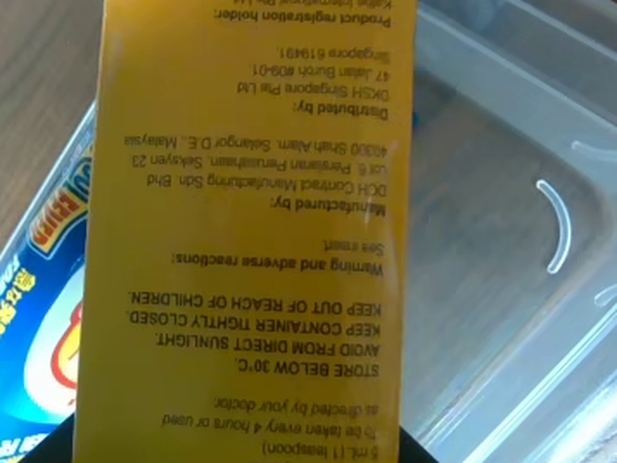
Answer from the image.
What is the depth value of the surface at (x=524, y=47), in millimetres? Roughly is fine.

Around 205 mm

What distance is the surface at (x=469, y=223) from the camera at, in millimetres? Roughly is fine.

Around 207 mm

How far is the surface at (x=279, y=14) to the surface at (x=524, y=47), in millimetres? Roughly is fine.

Around 154 mm

